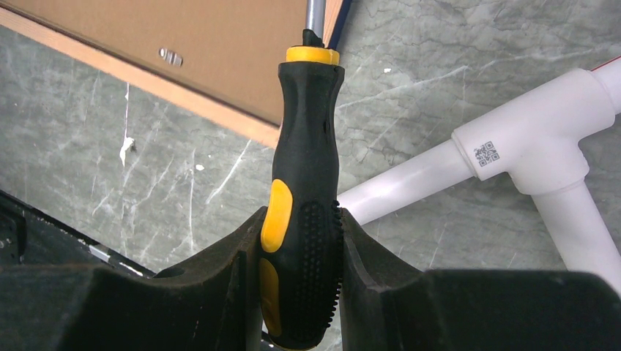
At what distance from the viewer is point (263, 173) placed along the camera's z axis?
0.253 metres

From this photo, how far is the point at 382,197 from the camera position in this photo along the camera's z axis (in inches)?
7.56

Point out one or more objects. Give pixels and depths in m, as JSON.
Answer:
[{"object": "screwdriver", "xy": [304, 146], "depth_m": 0.101}]

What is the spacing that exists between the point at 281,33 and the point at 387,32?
2.73 inches

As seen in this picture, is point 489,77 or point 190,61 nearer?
point 489,77

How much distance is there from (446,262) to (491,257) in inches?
1.13

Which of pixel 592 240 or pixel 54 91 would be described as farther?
pixel 54 91

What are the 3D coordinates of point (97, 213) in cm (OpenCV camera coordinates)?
(-23.2, 4.2, 33.4)

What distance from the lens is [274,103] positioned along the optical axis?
0.738 feet

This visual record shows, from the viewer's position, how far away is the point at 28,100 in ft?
1.063

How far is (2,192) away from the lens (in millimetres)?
387

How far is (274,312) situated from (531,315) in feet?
0.304

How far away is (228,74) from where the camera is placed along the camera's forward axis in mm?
231

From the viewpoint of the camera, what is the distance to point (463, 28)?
0.603ft

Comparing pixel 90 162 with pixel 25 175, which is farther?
pixel 25 175

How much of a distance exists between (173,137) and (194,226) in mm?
83

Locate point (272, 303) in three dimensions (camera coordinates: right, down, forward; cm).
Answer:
(-1.5, 4.4, 10.9)

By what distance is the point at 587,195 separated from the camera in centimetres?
16.4
